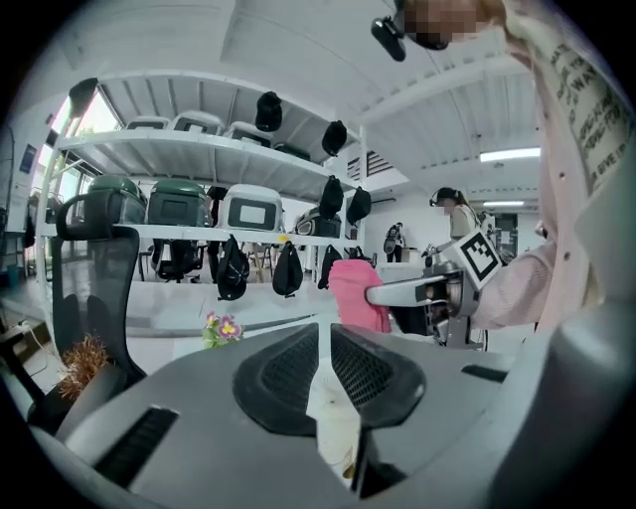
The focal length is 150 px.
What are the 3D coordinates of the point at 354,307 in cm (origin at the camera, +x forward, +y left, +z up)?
(20.1, -4.6, -7.9)

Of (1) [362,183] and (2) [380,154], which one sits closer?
(1) [362,183]

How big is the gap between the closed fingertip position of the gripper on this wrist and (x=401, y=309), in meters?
0.142

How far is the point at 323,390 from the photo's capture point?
0.273 meters

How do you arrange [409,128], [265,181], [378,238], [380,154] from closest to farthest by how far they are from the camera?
[265,181] → [409,128] → [380,154] → [378,238]

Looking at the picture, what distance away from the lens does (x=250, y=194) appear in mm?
678

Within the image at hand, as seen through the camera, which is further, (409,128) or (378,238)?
(378,238)

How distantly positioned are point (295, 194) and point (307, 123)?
1.931 ft

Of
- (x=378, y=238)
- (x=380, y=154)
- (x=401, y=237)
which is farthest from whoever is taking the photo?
(x=378, y=238)

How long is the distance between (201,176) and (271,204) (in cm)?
67.8

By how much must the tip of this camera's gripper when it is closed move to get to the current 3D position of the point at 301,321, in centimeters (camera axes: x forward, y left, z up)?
(50.5, 9.3, -25.2)

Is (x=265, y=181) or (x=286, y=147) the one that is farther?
(x=265, y=181)

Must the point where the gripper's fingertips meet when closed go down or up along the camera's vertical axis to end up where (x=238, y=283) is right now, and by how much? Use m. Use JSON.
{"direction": "down", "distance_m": 0.081}

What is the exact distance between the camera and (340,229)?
121.3 cm

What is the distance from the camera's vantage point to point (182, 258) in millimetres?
1201

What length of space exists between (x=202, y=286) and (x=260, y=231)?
0.685 meters

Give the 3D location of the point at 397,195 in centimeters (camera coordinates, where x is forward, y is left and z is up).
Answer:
(412.0, -232.6, 170.6)

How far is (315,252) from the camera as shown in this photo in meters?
1.493

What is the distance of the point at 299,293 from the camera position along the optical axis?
1087 mm

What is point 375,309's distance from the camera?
19.1cm

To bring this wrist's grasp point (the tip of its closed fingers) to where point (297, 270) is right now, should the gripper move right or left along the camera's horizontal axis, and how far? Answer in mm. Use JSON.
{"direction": "left", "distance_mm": 121}

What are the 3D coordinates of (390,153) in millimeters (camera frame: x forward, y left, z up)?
(2264, -1224, 1746)

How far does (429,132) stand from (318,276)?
2.757m

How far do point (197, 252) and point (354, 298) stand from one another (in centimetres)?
185.1

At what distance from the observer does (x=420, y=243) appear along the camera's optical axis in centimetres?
362.2

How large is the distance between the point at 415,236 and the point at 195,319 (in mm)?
4562

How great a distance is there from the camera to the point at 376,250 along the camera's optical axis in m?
4.583
